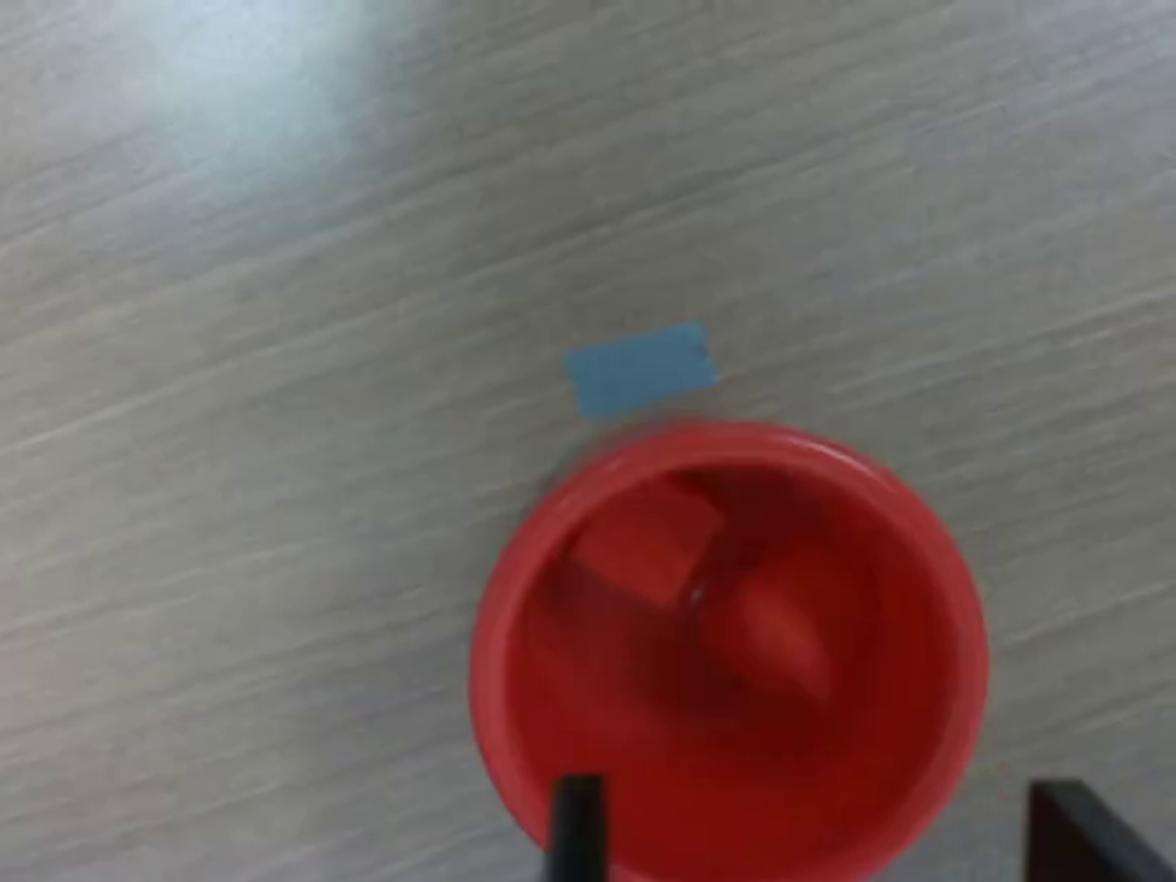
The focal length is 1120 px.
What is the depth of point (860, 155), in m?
0.263
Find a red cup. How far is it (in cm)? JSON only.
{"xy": [765, 675], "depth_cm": 27.5}
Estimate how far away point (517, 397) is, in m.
0.270
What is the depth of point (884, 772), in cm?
22.3
